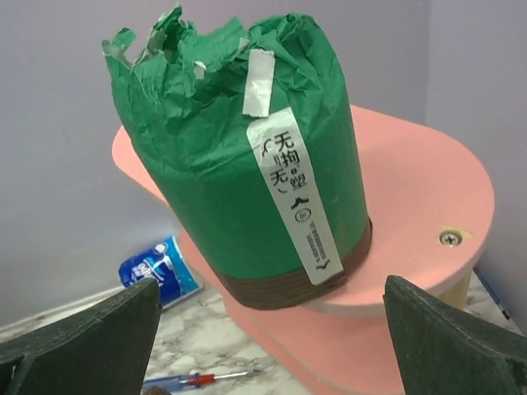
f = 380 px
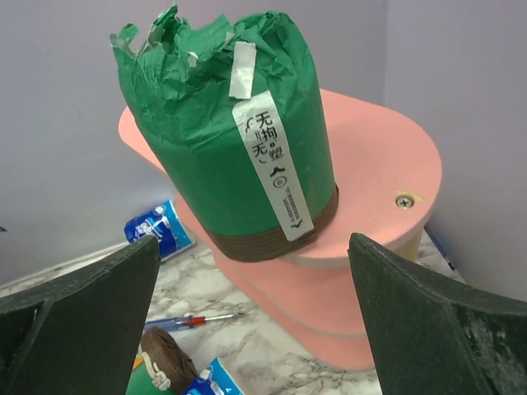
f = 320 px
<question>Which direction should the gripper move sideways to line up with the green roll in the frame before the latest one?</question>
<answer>left</answer>
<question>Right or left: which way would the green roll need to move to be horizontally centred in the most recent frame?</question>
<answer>right</answer>
